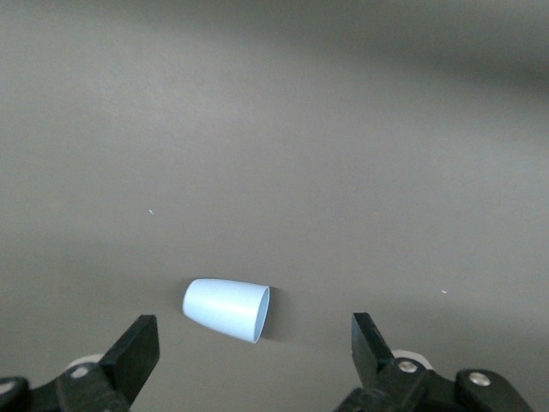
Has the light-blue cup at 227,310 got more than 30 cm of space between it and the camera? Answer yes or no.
Yes.
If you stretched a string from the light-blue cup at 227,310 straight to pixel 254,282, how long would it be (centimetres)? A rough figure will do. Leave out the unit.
7
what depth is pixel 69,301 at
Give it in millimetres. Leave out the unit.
526
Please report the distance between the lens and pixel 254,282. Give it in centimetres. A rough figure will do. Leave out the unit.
50
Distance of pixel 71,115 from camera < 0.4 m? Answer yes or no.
No.
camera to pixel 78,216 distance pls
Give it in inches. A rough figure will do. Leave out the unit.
20
